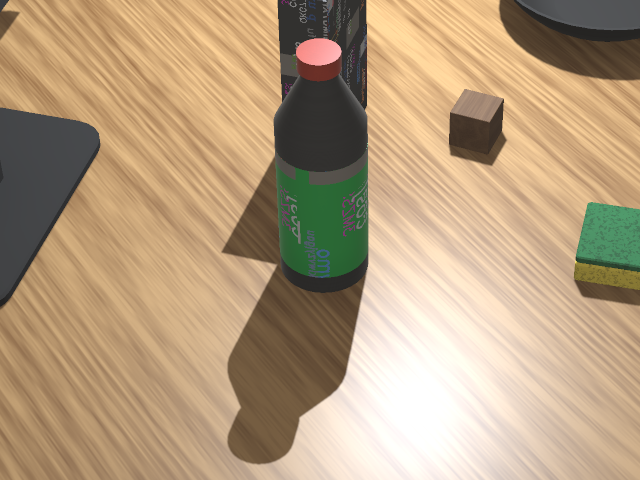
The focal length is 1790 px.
The bottle at pixel (322,174) lies at roughly 1.21 m from the camera.
Relative to the camera, the cube at pixel (476,121) sits at a depth of 1.38 m.
As the crow flies, the bottle at pixel (322,174) to the cube at pixel (476,121) is 0.21 m.
From the camera's viewpoint, the farther of the surface at (266,30) and the surface at (599,234) is the surface at (266,30).
Seen from the camera, of the surface at (59,98) and the surface at (303,213) the further one is the surface at (59,98).
The distance between the lens and the surface at (293,248) is 1.27 m.
